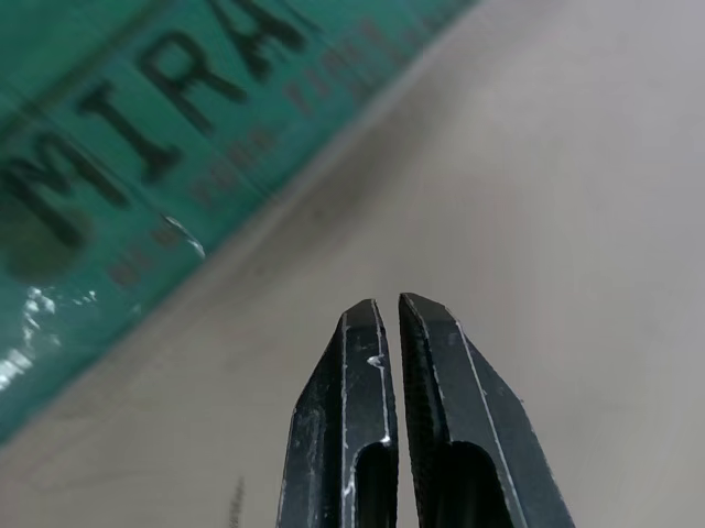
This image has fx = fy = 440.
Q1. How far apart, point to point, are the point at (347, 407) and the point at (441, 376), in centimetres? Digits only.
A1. 1.5

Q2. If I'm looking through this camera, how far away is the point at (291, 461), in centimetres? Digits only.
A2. 6.0

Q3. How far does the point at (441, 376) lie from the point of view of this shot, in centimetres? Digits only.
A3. 6.8

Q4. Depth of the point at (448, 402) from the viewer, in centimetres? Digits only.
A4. 6.4

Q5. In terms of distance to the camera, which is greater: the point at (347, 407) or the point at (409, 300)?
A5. point at (409, 300)

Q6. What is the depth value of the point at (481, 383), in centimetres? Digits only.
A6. 6.8

